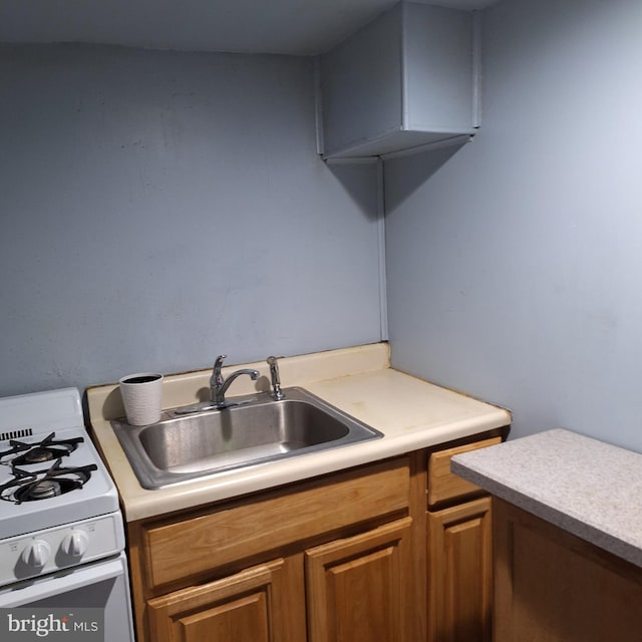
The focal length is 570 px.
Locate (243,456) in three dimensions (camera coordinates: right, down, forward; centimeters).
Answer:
(-24, 42, 177)

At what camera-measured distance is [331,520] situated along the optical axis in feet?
4.62

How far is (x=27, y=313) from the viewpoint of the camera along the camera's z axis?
161 cm

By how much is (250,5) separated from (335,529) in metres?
1.33

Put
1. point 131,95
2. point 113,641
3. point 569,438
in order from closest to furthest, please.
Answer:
point 113,641 < point 569,438 < point 131,95

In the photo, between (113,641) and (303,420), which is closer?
(113,641)

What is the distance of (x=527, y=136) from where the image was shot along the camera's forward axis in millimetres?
1473

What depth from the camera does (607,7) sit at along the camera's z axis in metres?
1.24

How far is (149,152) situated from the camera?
1.71 m

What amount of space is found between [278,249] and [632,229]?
106cm

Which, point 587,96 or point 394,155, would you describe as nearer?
point 587,96

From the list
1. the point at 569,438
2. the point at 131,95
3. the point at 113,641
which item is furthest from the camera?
the point at 131,95

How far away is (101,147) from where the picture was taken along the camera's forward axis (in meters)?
1.65

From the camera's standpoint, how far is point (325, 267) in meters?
2.01

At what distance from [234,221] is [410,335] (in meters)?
0.72

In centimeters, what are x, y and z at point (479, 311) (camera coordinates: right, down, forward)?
(47, -3, 169)

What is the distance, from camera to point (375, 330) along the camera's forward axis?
2131 mm

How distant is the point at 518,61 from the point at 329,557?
1346 millimetres

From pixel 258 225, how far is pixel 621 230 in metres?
1.07

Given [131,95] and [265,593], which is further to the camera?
[131,95]

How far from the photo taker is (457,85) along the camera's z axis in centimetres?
158

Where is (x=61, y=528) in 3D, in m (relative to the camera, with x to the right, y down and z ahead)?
(-0.51, 0.41, 1.13)

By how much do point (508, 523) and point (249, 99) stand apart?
4.70 feet
